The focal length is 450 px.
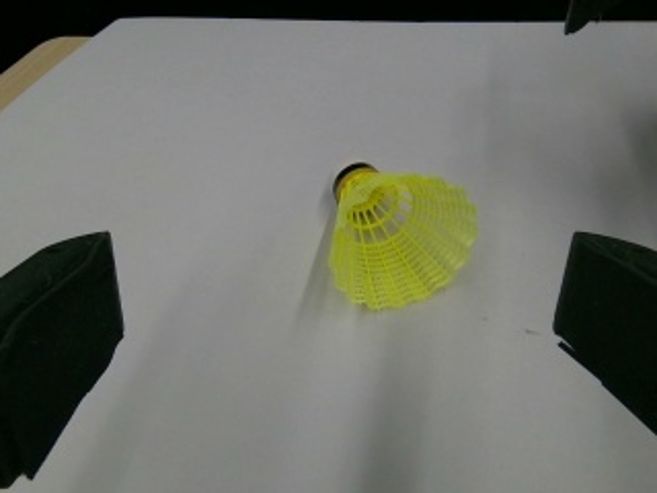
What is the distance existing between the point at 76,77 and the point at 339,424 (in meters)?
0.359

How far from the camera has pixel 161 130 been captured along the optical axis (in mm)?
309

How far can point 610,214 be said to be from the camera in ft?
0.768

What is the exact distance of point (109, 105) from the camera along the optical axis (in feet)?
1.094

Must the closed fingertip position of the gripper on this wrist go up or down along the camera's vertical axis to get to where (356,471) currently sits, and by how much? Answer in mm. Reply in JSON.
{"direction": "down", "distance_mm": 81}

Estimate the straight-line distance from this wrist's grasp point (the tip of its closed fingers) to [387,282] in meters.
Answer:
0.105

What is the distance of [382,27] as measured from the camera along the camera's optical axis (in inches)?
15.07

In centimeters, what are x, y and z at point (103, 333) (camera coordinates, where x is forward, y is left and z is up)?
(8.2, 4.2, -1.6)

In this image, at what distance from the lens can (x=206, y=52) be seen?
14.87 inches

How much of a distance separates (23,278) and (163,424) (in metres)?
0.128

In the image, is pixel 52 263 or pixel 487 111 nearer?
pixel 52 263

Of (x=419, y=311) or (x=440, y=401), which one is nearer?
(x=440, y=401)

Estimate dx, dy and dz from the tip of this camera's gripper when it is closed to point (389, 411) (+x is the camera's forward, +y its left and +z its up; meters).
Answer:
(0.065, -0.019, -0.063)

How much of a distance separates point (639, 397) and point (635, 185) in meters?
0.213

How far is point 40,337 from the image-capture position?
0.216 ft

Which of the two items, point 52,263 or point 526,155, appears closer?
point 52,263

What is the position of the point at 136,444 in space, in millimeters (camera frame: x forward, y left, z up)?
(173, 76, -79)

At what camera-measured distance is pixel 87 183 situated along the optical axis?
0.277 m

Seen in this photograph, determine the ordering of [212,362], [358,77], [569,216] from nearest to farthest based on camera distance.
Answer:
[212,362], [569,216], [358,77]

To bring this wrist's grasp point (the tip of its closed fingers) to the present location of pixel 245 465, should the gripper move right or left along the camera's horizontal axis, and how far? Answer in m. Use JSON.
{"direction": "left", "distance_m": 0.036}

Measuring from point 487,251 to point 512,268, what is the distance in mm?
14

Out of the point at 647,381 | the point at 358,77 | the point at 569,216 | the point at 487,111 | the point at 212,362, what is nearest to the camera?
the point at 647,381

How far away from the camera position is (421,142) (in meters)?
0.281

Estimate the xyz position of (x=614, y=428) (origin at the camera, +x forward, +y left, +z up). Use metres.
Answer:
(0.169, -0.106, -0.067)

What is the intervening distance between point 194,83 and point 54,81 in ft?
0.409

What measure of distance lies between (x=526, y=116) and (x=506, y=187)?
0.234 feet

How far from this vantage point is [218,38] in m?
0.395
